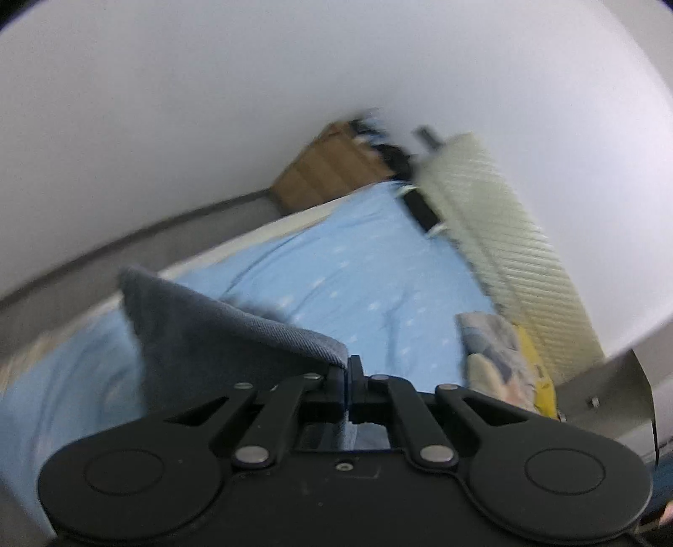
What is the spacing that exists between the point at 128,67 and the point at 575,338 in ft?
7.480

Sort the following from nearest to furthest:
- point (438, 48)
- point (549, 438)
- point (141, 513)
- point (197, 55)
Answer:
point (141, 513) → point (549, 438) → point (197, 55) → point (438, 48)

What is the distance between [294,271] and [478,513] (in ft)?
2.210

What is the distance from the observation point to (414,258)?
1.217m

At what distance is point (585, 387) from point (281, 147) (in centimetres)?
234.1

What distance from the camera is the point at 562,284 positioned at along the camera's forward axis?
1.476 meters

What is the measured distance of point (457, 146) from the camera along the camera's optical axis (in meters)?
1.436

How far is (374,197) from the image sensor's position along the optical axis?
124.9cm

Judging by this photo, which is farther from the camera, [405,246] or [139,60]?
[405,246]

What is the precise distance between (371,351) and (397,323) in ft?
0.586

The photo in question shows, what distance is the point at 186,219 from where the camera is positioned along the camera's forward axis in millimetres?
1191

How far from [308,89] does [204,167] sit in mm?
449

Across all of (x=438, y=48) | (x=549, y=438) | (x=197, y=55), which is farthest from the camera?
(x=438, y=48)

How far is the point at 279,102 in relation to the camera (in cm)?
89.1

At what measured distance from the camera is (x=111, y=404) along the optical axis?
1.005 ft

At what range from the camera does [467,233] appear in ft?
5.242

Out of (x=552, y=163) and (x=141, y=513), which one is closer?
(x=141, y=513)

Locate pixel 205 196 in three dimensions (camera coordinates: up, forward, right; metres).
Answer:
(0.378, 1.140, -0.572)

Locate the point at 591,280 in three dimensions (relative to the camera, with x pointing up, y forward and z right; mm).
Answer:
(56, 1439, 1455)

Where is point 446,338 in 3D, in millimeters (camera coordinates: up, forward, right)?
(-176, 1066, 357)

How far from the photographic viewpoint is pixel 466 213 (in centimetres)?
155.8

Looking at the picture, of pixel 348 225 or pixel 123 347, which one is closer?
pixel 123 347

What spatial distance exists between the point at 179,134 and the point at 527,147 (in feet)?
5.205
